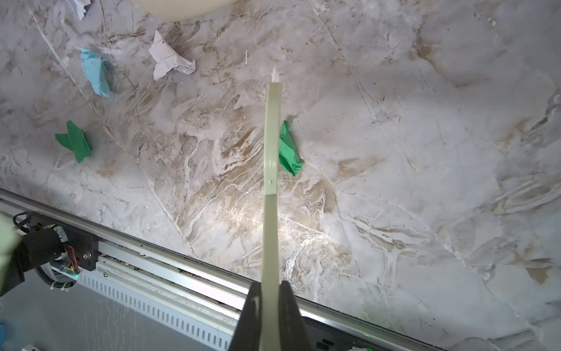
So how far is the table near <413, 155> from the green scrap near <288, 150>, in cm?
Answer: 15.0 cm
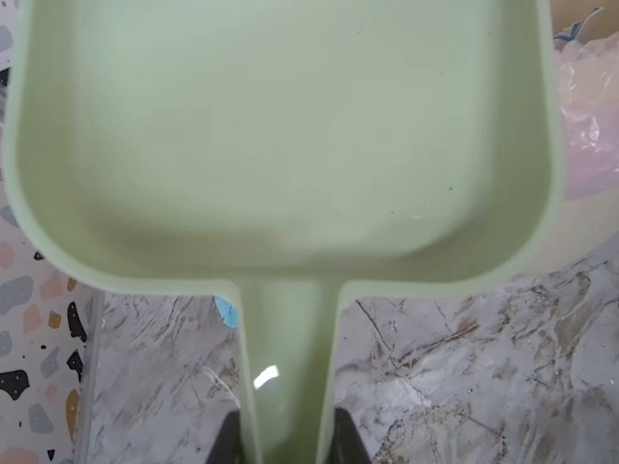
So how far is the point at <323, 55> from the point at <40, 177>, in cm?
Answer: 7.4 cm
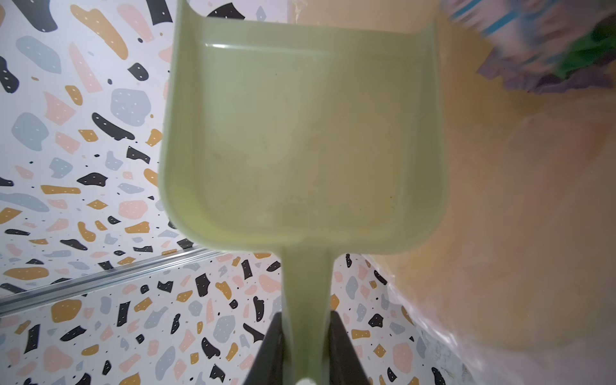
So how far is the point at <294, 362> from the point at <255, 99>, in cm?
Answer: 10.7 cm
